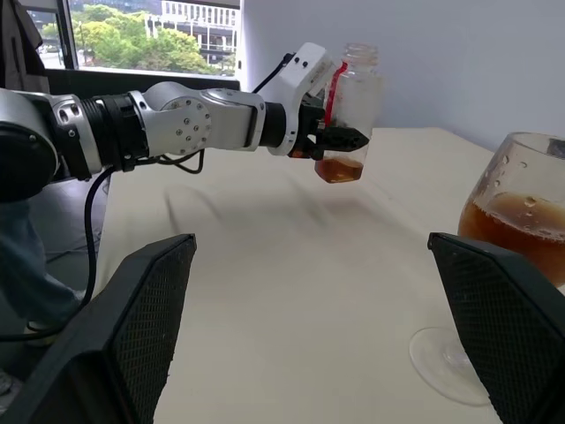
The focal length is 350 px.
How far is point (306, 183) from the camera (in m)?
0.528
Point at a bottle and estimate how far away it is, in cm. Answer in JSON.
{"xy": [354, 90], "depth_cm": 36.6}
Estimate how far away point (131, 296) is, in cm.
6.5
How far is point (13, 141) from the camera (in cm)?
22.7
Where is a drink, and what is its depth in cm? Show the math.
Location: (342, 170)
Endpoints: (315, 170), (362, 170)
Size in the image = 362 − 315 = 47 px
Real size ≈ 5.6 cm
Depth = focal length × real size ÷ size in the image = 350 × 5.6 ÷ 47 = 41.7 cm
